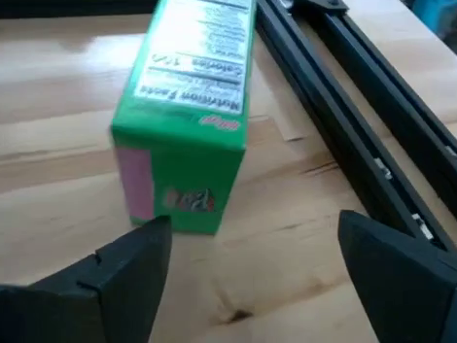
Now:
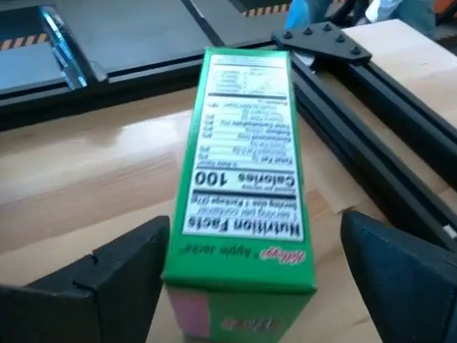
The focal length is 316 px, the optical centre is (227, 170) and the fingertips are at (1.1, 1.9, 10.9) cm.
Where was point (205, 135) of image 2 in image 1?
[167, 26]
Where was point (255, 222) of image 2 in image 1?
[200, 96]
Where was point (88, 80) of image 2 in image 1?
out of view
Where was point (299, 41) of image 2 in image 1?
out of view
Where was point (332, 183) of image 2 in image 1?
[287, 115]
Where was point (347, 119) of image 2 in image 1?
[312, 59]
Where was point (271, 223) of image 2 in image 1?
[215, 98]
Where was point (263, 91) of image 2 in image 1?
[228, 0]
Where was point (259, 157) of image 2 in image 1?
[213, 49]
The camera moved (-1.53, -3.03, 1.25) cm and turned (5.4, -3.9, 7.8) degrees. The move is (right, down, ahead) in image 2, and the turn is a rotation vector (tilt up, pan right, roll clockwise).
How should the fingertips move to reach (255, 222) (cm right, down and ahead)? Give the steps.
In image 1: (200, 96)
Lens distortion: small
With the camera's turn undone = (200, 96) rotated by (-5.4, 3.9, -7.8) degrees = (214, 130)
Parallax in y = 130 - 222 = -92 px
Pixels from centre = 130 - 170 = -40 px
Depth = (focal length * move down - pixels from centre * move ahead) / parallax = (316 * (-3.03) - (-40) * 1.25) / (-92) = (-957.48 - (-50)) / (-92) = -907.48 / (-92) = 9.9 cm
Right of the camera = (x - centre x) * depth / focal length = (255 - 227) * 9.9 / 316 = 0.9 cm
Down from the camera = (y - centre y) * depth / focal length = (222 - 170) * 9.9 / 316 = 1.6 cm
Offset = (right, down, depth) - fingertips = (0.9, 1.6, 9.9) - (1.1, 1.9, 10.9) = (-0.2, -0.3, -1.0) cm
Would closing now pinch that exact spot? yes
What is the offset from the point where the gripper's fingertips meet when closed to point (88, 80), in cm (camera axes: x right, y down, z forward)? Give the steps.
In image 1: out of view, so can't triangulate
Estimated depth: about 22.2 cm
Right of the camera = (x - centre x) * depth / focal length = (88 - 227) * 22.2 / 316 = -9.8 cm
Down from the camera = (y - centre y) * depth / focal length = (80 - 170) * 22.2 / 316 = -6.3 cm
Offset = (right, down, depth) - fingertips = (-9.8, -6.3, 22.2) - (1.1, 1.9, 10.9) = (-10.9, -8.2, 11.3) cm
Would closing now pinch that exact spot? no
